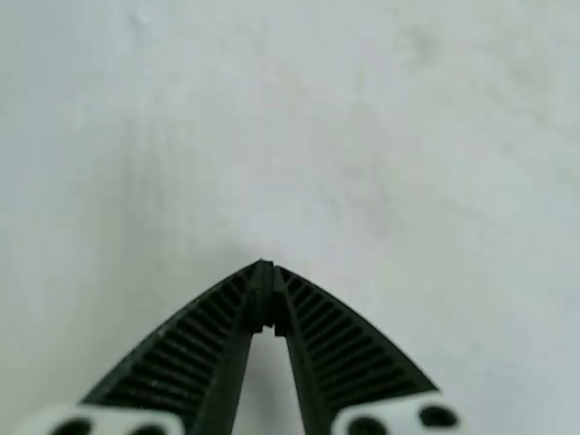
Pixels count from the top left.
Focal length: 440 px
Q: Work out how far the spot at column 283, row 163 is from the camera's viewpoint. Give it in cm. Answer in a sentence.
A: From the viewpoint of this photo, the spot at column 283, row 163 is 16.8 cm away.
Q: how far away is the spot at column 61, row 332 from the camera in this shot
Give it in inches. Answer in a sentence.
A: Along the camera's viewing axis, the spot at column 61, row 332 is 7.2 in out.
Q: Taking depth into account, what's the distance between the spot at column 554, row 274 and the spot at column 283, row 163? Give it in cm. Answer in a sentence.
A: The spot at column 554, row 274 and the spot at column 283, row 163 are 9.6 cm apart.
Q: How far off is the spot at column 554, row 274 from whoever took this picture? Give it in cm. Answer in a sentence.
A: In camera coordinates, the spot at column 554, row 274 has a depth of 13.3 cm.
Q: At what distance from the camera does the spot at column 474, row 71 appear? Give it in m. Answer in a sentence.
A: In this image, the depth of the spot at column 474, row 71 is roughly 0.151 m.
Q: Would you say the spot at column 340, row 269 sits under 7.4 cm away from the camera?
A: No
